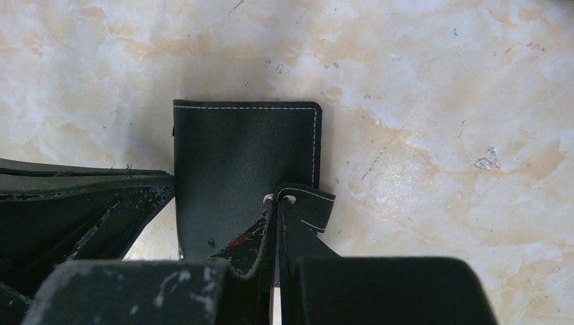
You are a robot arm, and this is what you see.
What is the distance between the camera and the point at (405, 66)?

About 5.5 in.

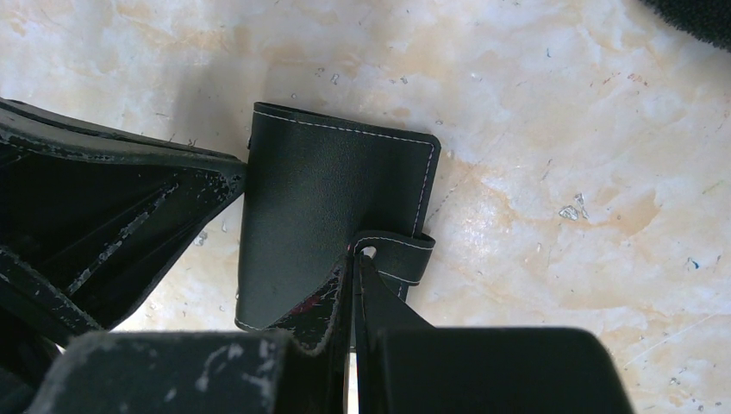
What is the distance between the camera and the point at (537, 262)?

About 6.6 in.

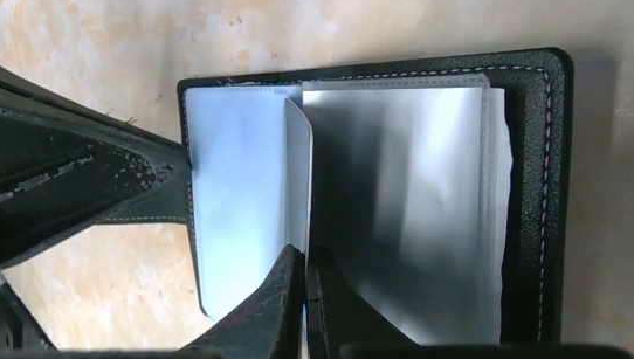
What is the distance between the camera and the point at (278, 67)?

About 6.9 in.

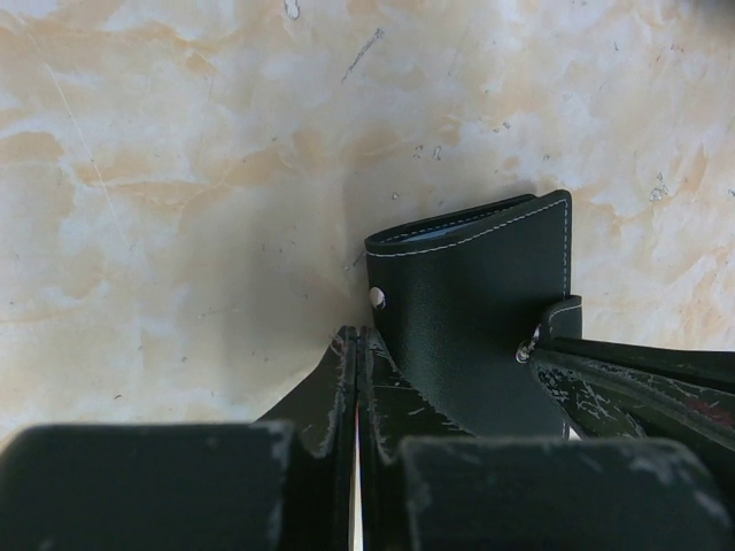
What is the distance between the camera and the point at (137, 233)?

About 4.6 in.

